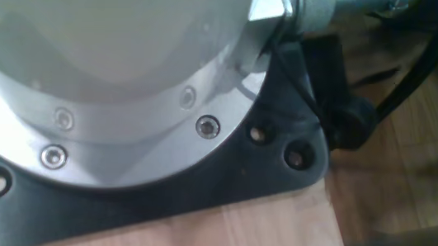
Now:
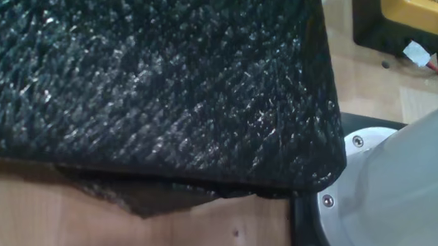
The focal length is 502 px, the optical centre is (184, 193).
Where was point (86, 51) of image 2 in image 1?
out of view
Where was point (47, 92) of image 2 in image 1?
out of view
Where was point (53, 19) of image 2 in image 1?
out of view
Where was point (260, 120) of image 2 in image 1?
out of view
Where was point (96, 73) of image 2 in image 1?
out of view
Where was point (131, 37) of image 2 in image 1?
out of view
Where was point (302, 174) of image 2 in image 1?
out of view
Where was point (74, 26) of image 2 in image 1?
out of view
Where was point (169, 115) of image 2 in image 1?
out of view
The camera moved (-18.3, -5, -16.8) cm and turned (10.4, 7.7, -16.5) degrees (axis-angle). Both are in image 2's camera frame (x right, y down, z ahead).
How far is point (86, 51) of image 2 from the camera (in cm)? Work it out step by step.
In image 1: out of view, so can't triangulate
Depth by eye ~ 22.1 cm
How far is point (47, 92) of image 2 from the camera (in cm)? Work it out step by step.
In image 1: out of view, so can't triangulate
Depth by eye ~ 21.2 cm
